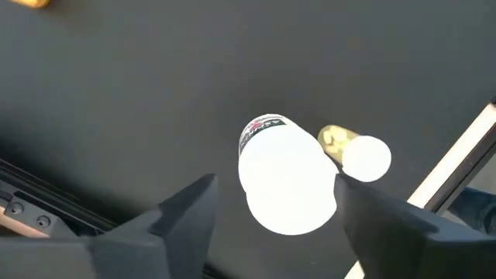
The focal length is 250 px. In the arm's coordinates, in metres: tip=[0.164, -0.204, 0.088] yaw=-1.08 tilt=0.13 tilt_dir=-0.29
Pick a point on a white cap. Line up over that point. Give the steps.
White cap: at (285, 174)
Where the gripper would land: (272, 183)
Offset right in the image ≈ 0.006 m
Offset up in the image ≈ 0.003 m
Image right, in the arm's axes = (cos(yaw), sin(yaw)) = (cos(-1.08), sin(-1.08)) = (0.471, -0.882)
Image up, in the arm's axes = (-sin(yaw), cos(yaw)) = (0.882, 0.471)
Move = offset right × image right + offset up × image up = 0.006 × (0.471, -0.882) + 0.003 × (0.882, 0.471) = (0.005, -0.004) m
New position = tip + move = (0.164, -0.204) + (0.005, -0.004) = (0.169, -0.208) m
Length of the move = √(0.005² + (-0.004)²) = 0.006 m
Lined up before moving (within 0.02 m)? 0.006 < 0.02, so yes
